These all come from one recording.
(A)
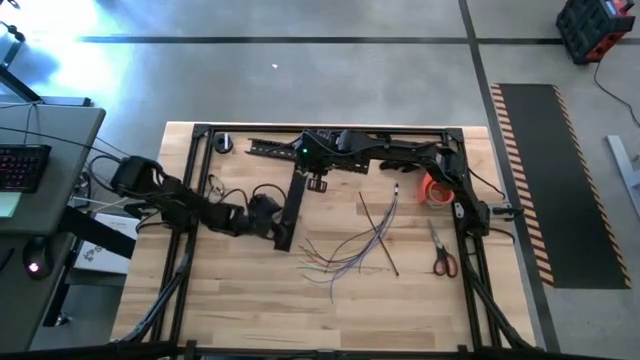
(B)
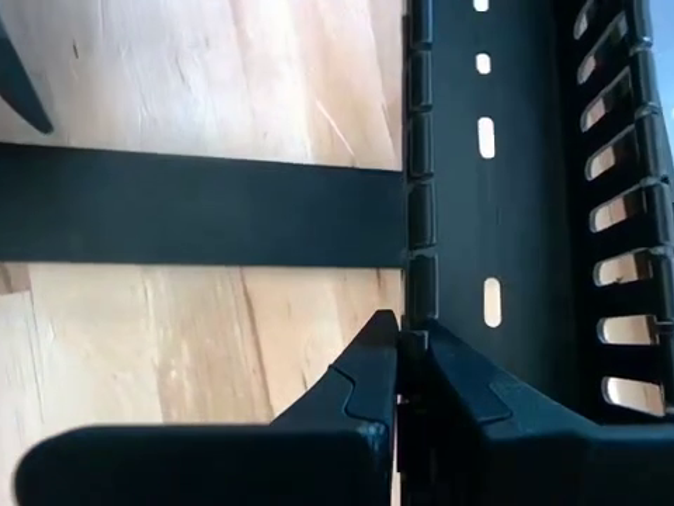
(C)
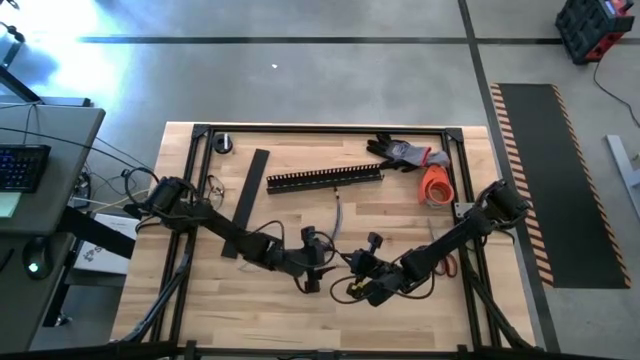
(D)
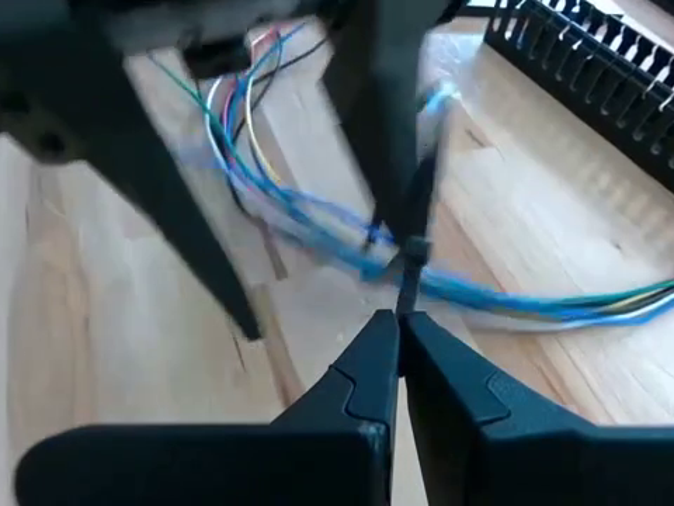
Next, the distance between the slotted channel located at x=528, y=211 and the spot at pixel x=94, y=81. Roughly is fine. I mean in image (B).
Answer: around 20 cm
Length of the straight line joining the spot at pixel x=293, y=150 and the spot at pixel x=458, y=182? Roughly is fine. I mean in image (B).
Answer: around 12 cm
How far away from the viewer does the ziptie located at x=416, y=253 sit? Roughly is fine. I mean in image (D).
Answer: around 13 cm
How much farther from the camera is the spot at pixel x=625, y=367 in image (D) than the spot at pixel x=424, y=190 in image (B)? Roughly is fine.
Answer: 10 cm
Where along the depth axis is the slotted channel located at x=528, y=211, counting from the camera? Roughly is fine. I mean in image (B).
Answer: around 15 cm
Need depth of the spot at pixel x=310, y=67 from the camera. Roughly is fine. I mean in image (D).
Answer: around 32 cm
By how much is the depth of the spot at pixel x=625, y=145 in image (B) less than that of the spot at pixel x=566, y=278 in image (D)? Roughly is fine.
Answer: 10 cm
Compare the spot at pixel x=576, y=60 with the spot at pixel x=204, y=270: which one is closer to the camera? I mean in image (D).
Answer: the spot at pixel x=204, y=270
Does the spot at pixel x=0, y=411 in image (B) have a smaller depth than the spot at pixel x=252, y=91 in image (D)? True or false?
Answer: true
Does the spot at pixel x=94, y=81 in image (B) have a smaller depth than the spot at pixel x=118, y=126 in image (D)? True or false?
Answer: false
